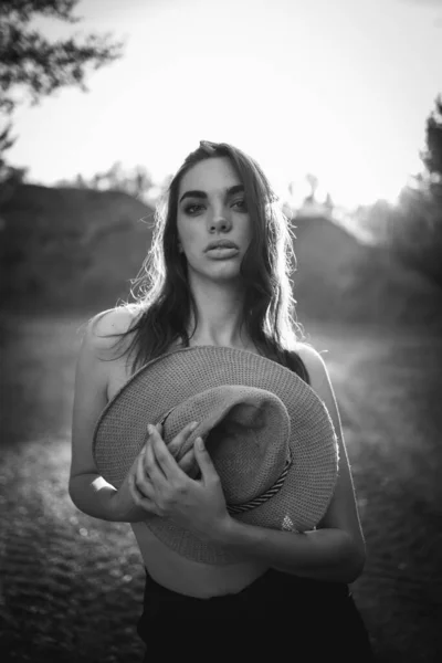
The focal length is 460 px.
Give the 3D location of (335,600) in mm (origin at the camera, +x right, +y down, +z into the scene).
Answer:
(396, 931, 1594)

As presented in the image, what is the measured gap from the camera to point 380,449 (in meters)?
5.59

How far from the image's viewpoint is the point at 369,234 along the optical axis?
7.40m

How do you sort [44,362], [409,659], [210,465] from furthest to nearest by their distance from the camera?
[44,362]
[409,659]
[210,465]

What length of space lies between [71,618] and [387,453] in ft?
13.2

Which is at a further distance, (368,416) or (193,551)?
(368,416)

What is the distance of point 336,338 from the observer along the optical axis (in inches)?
562

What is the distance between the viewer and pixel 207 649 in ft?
5.09

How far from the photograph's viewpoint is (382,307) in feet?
53.3

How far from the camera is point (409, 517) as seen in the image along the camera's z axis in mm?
3910

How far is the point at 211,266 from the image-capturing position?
5.57ft

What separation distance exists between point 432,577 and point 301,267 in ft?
51.4

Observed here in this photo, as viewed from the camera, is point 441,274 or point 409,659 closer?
point 409,659

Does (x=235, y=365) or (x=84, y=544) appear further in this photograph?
(x=84, y=544)

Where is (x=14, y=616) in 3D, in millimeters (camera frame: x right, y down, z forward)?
(-1159, 1600, 2590)

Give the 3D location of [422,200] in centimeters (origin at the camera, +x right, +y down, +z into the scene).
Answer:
(230, -149, 525)

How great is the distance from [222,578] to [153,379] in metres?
0.79

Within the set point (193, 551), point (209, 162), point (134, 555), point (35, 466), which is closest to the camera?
point (193, 551)

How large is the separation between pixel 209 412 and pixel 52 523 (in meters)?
3.18

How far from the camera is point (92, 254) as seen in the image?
18766 mm

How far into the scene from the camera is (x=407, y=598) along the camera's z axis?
2893 mm

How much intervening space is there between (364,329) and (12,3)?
45.8ft

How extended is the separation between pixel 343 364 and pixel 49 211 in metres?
12.1
